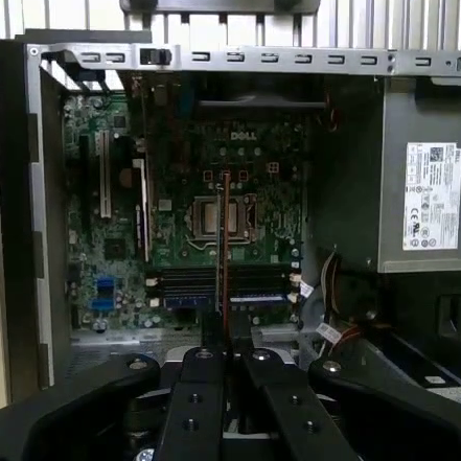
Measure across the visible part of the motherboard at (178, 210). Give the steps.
Real size ≈ 24.5 cm
Endpoints: (66, 213), (303, 208)
Size in the image = √((303 − 66)² + (213 − 208)²) = 237 px
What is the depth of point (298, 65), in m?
0.265
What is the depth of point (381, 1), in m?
0.432
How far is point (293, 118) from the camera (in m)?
0.428
